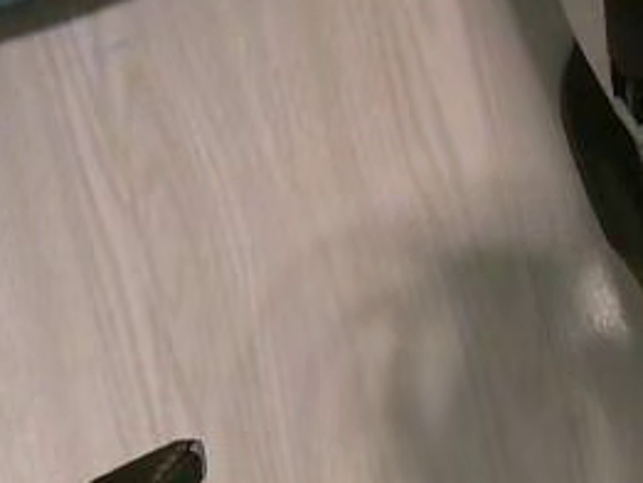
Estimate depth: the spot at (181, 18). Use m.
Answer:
0.580 metres
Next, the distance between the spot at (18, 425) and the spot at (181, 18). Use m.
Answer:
0.248 metres
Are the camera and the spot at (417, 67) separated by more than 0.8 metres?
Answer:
No
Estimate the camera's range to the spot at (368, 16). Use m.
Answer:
0.541 metres
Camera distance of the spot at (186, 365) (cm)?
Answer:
56.5 centimetres
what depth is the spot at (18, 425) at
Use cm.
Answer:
58.5 centimetres
